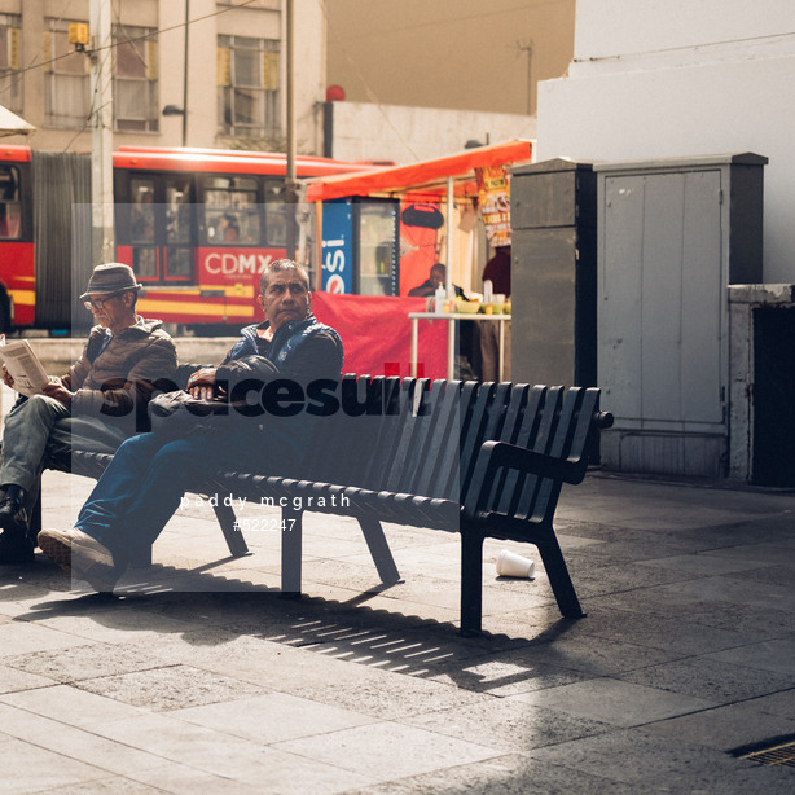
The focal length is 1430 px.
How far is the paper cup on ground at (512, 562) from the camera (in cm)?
638.3
